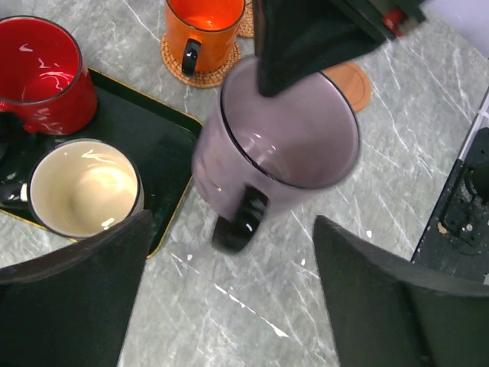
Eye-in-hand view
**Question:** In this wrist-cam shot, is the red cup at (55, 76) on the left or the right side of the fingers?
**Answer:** Left.

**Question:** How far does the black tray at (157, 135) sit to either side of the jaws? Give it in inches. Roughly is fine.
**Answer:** Left 4 inches.

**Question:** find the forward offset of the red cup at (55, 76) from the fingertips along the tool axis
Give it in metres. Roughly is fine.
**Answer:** 0.22 metres.

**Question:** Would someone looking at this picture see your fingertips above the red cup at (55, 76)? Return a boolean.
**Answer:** False.

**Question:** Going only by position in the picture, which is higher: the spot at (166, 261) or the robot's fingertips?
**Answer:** The robot's fingertips are higher in the picture.

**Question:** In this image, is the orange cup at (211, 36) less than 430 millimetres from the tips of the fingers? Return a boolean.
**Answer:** True

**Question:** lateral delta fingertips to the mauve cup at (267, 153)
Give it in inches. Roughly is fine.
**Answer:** Right 1 inch.

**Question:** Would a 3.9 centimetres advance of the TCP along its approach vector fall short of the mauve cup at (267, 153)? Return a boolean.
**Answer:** True

